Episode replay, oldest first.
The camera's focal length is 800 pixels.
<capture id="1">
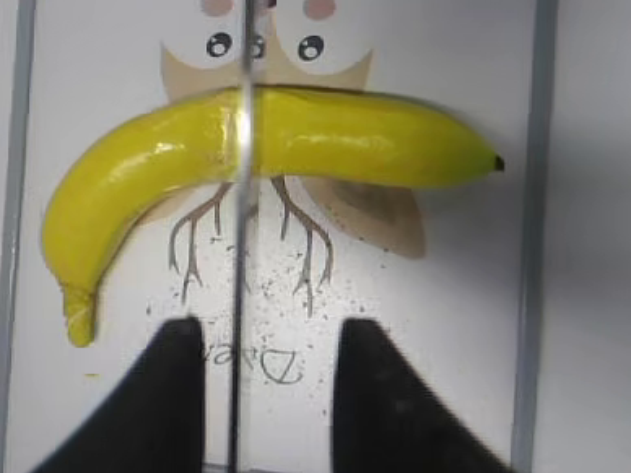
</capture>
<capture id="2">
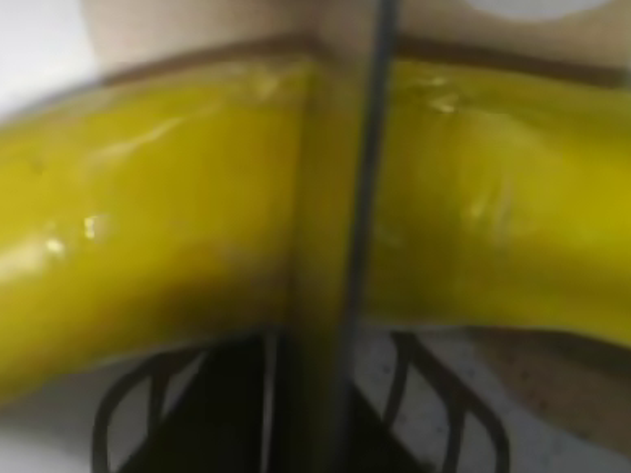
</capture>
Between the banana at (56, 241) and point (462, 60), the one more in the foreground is the banana at (56, 241).
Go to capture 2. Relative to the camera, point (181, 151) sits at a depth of 4 in.
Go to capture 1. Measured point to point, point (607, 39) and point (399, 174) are 4 in apart.
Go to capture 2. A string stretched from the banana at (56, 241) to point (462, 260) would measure 2 in.
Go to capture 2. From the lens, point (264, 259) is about 4 in away.
